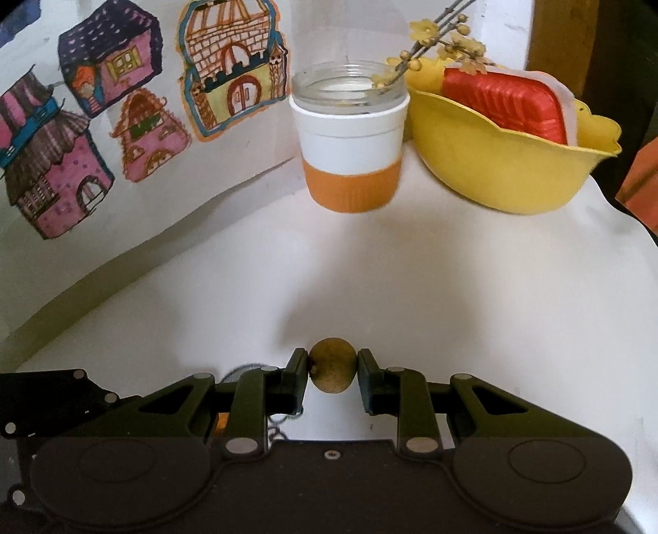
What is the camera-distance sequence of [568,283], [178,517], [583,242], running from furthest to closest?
[583,242] > [568,283] > [178,517]

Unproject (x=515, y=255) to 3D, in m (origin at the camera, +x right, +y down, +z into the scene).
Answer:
(0.151, -0.023, 0.220)

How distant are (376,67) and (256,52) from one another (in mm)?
111

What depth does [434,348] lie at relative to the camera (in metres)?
0.184

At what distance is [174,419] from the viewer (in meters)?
0.060

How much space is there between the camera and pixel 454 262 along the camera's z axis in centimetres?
22.1

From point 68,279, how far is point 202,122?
17.9 centimetres

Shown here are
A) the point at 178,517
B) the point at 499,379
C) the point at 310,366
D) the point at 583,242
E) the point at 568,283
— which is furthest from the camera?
the point at 583,242

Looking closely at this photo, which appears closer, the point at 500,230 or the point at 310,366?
the point at 310,366

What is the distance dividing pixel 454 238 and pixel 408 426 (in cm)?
20.2

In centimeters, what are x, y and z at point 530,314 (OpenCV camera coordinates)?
(14.4, 2.2, 19.0)

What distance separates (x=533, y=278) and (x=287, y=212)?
0.702ft

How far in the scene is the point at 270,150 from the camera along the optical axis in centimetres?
26.7

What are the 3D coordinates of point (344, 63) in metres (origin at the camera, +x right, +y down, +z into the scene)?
(0.012, -0.210, 0.238)

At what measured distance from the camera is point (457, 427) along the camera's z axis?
0.236 feet

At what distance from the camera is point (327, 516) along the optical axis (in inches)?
1.50

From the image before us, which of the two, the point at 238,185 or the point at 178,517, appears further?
the point at 238,185

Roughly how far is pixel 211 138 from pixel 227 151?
0.021 meters

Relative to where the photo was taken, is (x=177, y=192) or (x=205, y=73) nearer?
(x=205, y=73)

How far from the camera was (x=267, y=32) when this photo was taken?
180 millimetres

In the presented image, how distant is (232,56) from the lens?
178 mm

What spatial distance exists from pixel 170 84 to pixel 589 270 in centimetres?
37.5

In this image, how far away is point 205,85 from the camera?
0.599 feet
